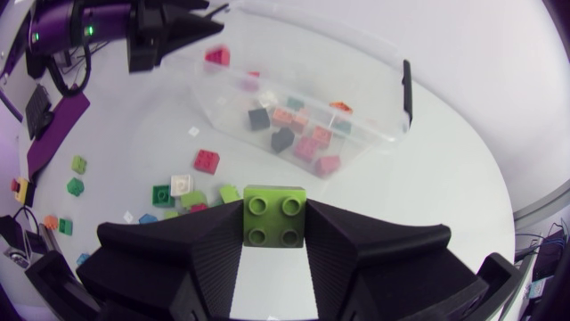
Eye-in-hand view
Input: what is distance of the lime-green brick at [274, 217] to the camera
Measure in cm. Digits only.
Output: 9.3
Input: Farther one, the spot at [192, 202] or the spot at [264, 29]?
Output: spot at [264, 29]
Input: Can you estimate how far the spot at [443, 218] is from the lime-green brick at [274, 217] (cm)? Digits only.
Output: 40.1
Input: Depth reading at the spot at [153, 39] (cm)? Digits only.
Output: 11.3
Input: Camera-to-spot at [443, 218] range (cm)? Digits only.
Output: 28.6
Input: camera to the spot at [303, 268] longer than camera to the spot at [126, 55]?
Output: No
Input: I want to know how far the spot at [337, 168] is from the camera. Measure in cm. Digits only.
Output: 26.0
